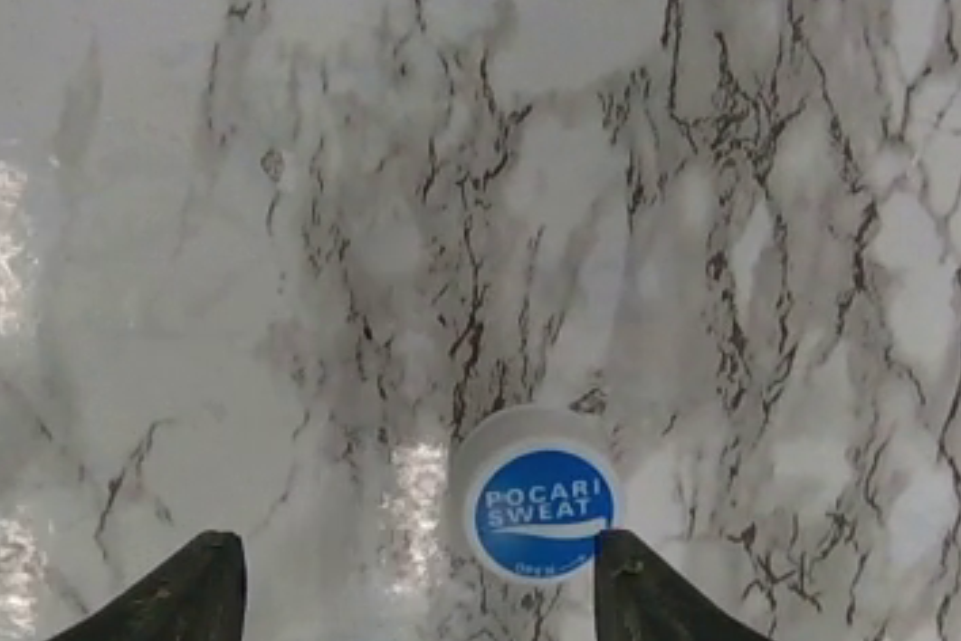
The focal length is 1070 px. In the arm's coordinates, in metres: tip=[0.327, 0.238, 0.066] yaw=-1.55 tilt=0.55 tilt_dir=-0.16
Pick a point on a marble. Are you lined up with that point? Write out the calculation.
Marble: at (109, 153)
Going straight down, the gripper lands at: (393, 439)
Error right in the picture ≈ -0.045 m
Error up in the picture ≈ 0.052 m
Picture right, in the arm's axes = (cos(yaw), sin(yaw)) = (cos(-1.55), sin(-1.55)) = (0.021, -1.000)
Picture up, in the arm's axes = (-sin(yaw), cos(yaw)) = (1.000, 0.021)
Move = error right × picture right + error up × picture up = -0.045 × (0.021, -1.000) + 0.052 × (1.000, 0.021) = (0.051, 0.046) m
Target = tip + move = (0.327, 0.238) + (0.051, 0.046) = (0.378, 0.284) m
Length of the move = √(0.051² + 0.046²) = 0.069 m
Lined up (within 0.02 m)? 0.069 ≥ 0.02, so no
